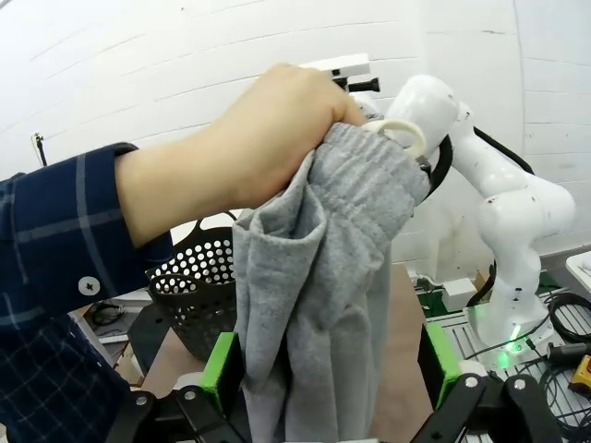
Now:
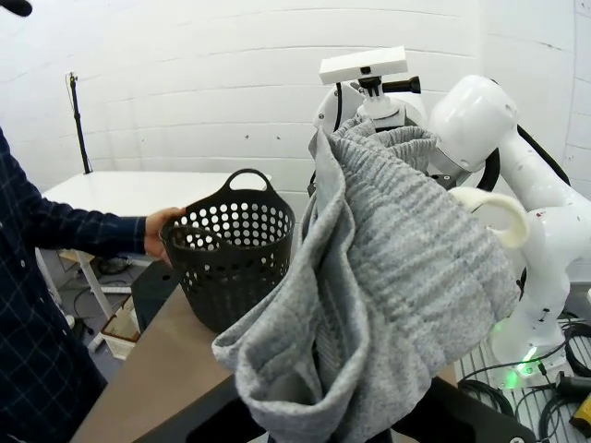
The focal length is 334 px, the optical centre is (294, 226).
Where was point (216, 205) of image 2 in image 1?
[191, 247]
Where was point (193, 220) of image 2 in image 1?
[172, 264]
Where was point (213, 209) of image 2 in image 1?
[189, 251]
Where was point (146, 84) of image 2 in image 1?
[109, 135]
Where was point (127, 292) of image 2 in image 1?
[125, 339]
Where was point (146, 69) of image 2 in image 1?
[107, 120]
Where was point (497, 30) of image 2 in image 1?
[438, 26]
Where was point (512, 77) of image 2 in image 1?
[459, 69]
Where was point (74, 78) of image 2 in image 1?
[40, 139]
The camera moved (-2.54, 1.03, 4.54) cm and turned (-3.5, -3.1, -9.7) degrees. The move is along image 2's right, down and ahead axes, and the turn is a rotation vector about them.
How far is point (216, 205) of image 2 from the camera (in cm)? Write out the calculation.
In image 1: (191, 247)
Lens distortion: small
Without the rotation = (191, 247) rotated by (3.5, 3.1, 9.7) degrees = (210, 211)
Disparity in x = 210 - 216 = -6 px, too small to triangulate
Depth by eye: about 67.6 cm
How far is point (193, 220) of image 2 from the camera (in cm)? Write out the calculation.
In image 1: (172, 264)
Lens distortion: too large to triangulate
Depth by eye: about 64.4 cm
